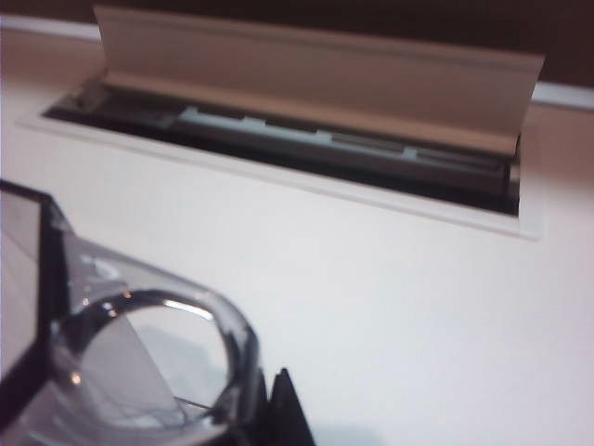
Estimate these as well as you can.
**Question:** What depth would a depth sensor at the camera report for the point at [544, 46]? Give it in centimeters.
**Answer:** 28.9 cm.

**Question:** What distance is the point at [331, 199] from the camera at? Give it in centimeters.
**Answer:** 26.7 cm.

**Question:** Which one is closer to the lens, the point at [411, 420] or the point at [477, 326], in this image?
**Answer:** The point at [411, 420].

**Question:** Range to the point at [311, 337]? Give it in centimeters.
**Answer:** 20.0 cm.

**Question:** Camera distance of the point at [525, 118]? Give it in centimeters.
**Answer:** 32.3 cm.

